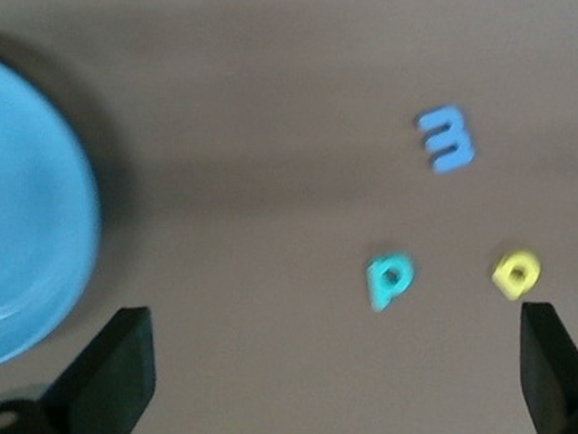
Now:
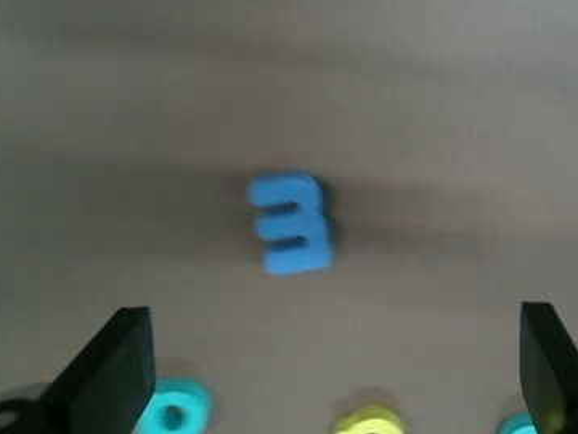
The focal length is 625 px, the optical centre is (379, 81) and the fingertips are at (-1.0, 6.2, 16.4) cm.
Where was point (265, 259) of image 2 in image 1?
[432, 164]
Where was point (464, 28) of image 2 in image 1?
out of view
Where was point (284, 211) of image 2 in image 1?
[442, 130]
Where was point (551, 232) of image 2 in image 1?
out of view
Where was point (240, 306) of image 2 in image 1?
[420, 197]
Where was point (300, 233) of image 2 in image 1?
[452, 143]
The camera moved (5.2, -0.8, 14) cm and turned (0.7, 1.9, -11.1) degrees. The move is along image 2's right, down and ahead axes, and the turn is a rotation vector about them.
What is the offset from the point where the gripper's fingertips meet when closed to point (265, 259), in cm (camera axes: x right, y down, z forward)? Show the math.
In image 1: (432, 164)
Lens distortion: small
Corrected for the turn = (432, 164) rotated by (-0.7, -1.9, 11.1) degrees = (394, 178)
Parallax in x = 394 − 265 = 129 px
Pixels from centre = 394 − 379 = 15 px
Depth = (focal length × move right − pixels from centre × move ahead) ÷ parallax = (625 × 5.2 − 15 × 14) ÷ 129 = (3250 − 210) ÷ 129 = 3040 ÷ 129 = 23.6 cm
Right of the camera = (x − centre x) × depth ÷ focal length = (265 − 379) × 23.6 ÷ 625 = -4.3 cm
Down from the camera = (y − centre y) × depth ÷ focal length = (259 − 81) × 23.6 ÷ 625 = 6.7 cm
Offset = (right, down, depth) − fingertips = (-4.3, 6.7, 23.6) − (-1.0, 6.2, 16.4) = (-3.3, 0.5, 7.2) cm
Between the fingers? no
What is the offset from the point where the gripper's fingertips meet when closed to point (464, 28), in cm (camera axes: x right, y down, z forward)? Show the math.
In image 1: out of view, so can't triangulate
Depth by eye ≈ 21.9 cm
Right of the camera = (x − centre x) × depth ÷ focal length = (464 − 379) × 21.9 ÷ 625 = 3.0 cm
Down from the camera = (y − centre y) × depth ÷ focal length = (28 − 81) × 21.9 ÷ 625 = -1.9 cm
Offset = (right, down, depth) − fingertips = (3.0, -1.9, 21.9) − (-1.0, 6.2, 16.4) = (4.0, -8.1, 5.5) cm
Between the fingers? no
